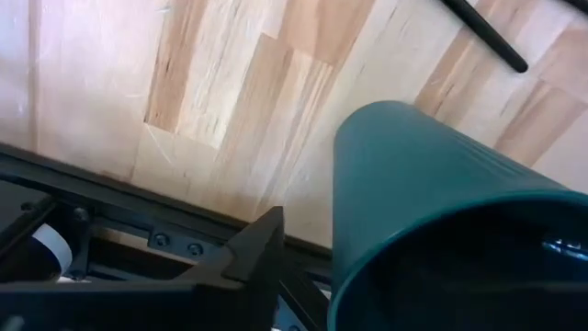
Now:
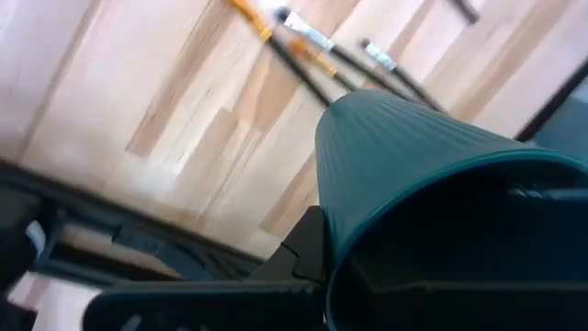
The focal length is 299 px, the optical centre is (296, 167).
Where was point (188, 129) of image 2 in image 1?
[219, 77]
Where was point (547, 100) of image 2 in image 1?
out of view
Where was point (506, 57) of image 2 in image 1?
out of view
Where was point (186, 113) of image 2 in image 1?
[210, 52]
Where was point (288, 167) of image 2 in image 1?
hidden
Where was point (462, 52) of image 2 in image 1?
out of view
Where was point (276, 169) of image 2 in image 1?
hidden
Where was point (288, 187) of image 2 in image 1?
hidden
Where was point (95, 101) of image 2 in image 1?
[87, 54]
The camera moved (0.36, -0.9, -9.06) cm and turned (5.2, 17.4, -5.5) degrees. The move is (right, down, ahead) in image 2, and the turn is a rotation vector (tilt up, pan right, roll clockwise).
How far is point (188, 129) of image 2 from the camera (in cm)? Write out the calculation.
Match in image 1: (219, 77)
Lens distortion: small
Corrected for the turn = (219, 77) rotated by (-5.2, -17.4, 5.5) degrees = (123, 84)
Disparity in x = 123 - 188 = -65 px
Pixels from centre = 123 - 296 = -173 px
Depth = (focal length * move right - pixels from centre * move ahead) / disparity = (299 * 0.36 - (-173) * (-9.06)) / (-65) = (107.64 - 1567.38) / (-65) = -1459.74 / (-65) = 22.5 cm
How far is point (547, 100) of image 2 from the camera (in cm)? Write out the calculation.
Match in image 1: out of view, so can't triangulate
Depth ~ 31.6 cm
